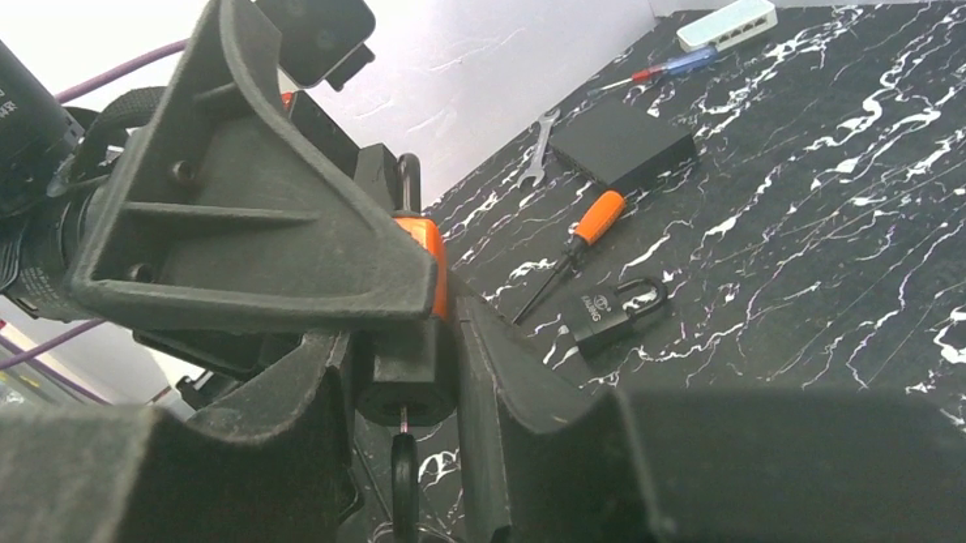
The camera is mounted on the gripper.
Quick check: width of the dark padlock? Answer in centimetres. Just about 4.6 cm.
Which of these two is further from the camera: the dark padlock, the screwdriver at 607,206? The screwdriver is further away.
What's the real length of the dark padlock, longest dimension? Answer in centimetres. It's about 8.9 cm long.
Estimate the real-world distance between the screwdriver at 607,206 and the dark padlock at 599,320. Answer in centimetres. I'd say 14.7 cm.
